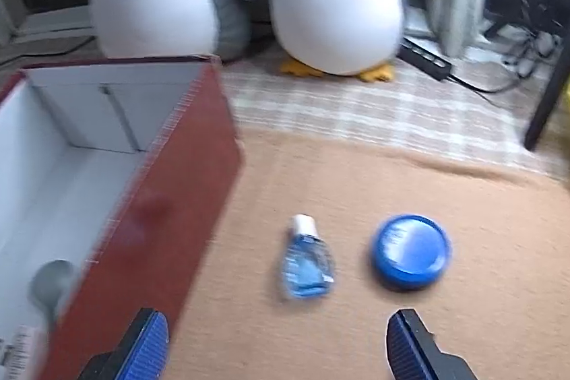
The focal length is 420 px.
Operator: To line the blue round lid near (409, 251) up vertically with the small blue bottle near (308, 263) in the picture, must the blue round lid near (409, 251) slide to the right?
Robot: no
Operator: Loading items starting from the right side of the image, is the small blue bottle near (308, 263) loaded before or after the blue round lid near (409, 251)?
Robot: after
